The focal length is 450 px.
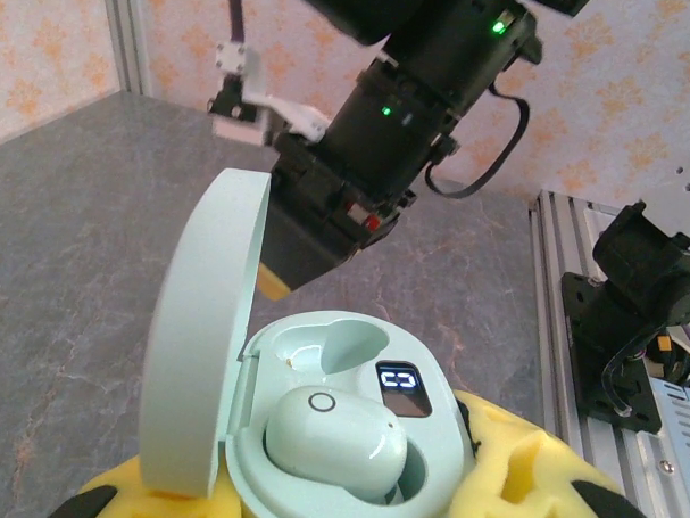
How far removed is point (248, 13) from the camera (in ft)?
2.233

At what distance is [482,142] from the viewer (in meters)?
0.696

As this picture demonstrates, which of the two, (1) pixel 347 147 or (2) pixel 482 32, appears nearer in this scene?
(2) pixel 482 32

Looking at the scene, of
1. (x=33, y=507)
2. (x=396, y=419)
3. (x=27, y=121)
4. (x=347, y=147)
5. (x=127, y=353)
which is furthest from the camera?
(x=27, y=121)

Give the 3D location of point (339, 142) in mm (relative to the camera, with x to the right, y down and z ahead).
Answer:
(-3, -60, 234)

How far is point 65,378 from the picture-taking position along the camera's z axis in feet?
1.129

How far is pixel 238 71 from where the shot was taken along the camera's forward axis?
243 millimetres

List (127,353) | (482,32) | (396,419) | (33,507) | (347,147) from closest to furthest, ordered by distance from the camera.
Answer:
(396,419) → (482,32) → (347,147) → (33,507) → (127,353)

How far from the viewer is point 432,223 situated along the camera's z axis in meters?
0.591

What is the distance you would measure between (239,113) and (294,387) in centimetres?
20.9

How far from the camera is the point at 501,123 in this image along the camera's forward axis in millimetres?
672

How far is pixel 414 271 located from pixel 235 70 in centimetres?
32.3

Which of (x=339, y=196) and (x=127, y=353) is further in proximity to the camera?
(x=127, y=353)

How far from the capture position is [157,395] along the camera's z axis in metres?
0.053

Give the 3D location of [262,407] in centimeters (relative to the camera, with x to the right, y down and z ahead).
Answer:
(-1.4, 2.4, 7.2)

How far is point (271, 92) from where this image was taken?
0.745m

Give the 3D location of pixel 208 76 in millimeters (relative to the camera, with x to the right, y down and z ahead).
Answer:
(-233, -311, 759)

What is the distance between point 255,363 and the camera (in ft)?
0.276

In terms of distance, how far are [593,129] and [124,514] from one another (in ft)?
2.405

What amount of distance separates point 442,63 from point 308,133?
0.248ft

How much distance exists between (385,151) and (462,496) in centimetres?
18.9

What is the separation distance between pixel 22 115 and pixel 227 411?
0.736 metres
